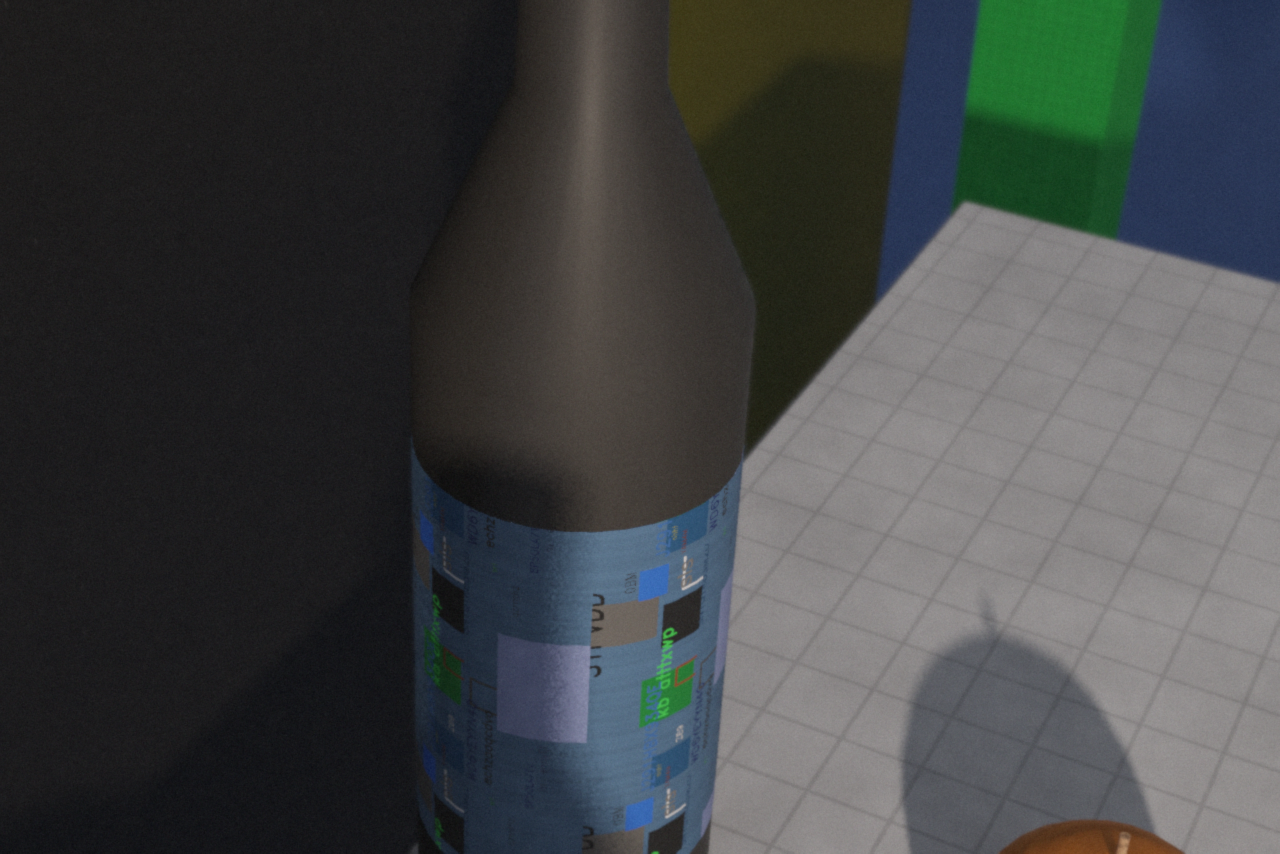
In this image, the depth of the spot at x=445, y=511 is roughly 47.5 centimeters.
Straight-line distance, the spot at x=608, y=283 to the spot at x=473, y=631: 9.4 centimeters.
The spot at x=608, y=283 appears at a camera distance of 43.9 centimeters.
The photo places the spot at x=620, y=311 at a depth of 44.1 centimeters.
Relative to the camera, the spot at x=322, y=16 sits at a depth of 80.5 centimeters.
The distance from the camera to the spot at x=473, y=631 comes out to 48.6 centimeters.
